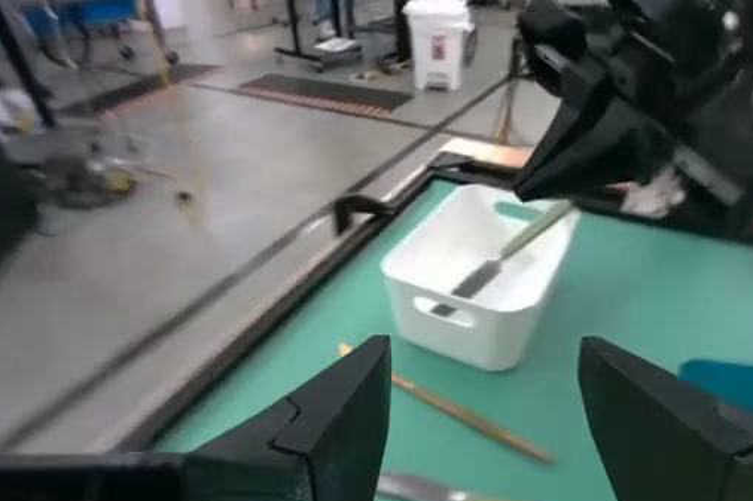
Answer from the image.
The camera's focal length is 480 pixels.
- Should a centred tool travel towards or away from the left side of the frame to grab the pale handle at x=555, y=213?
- away from
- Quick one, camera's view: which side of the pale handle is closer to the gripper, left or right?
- left
